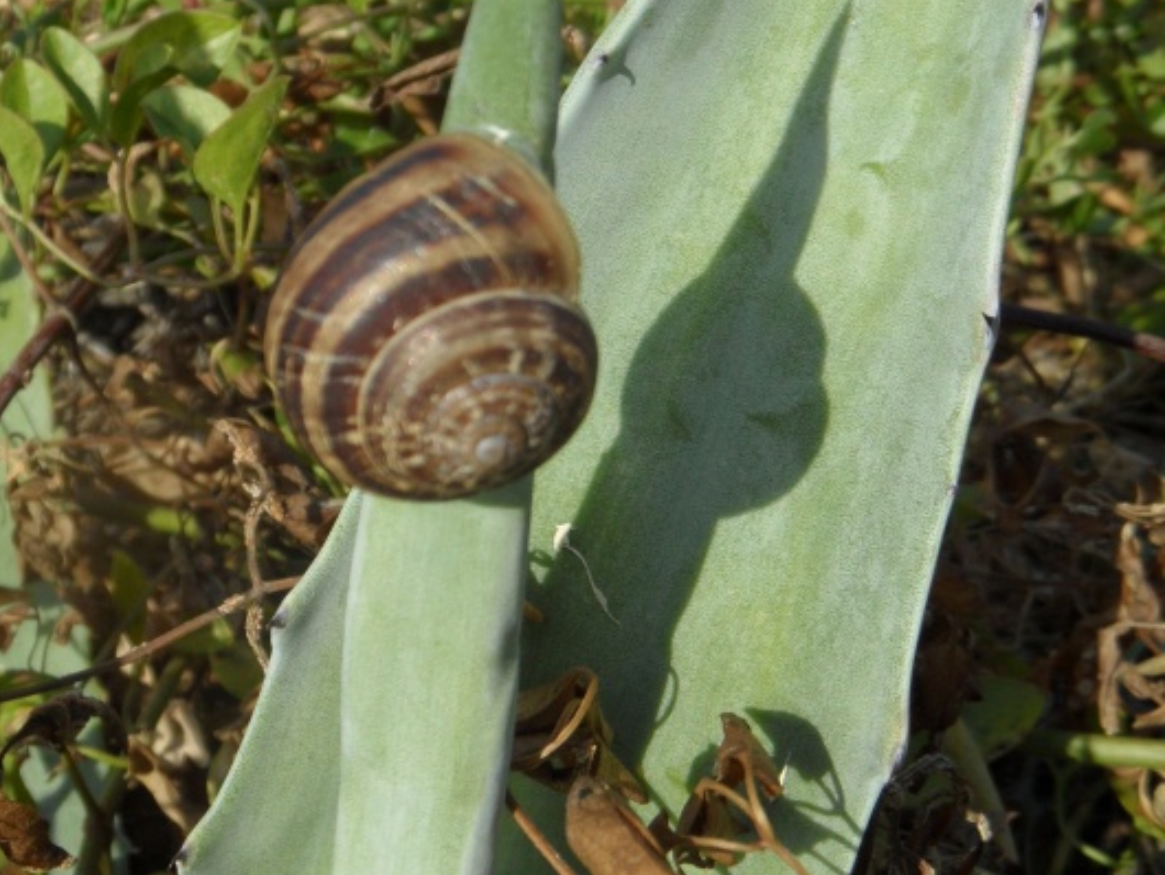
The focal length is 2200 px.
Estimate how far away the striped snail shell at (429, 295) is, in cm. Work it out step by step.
Endpoints: (429, 135), (429, 500)
True span ~ 3.3 cm
Span in pixels = 500 - 135 = 365 px
Depth = focal length * true span / span in pixels = 2200 * 3.3 / 365 = 19.9 cm
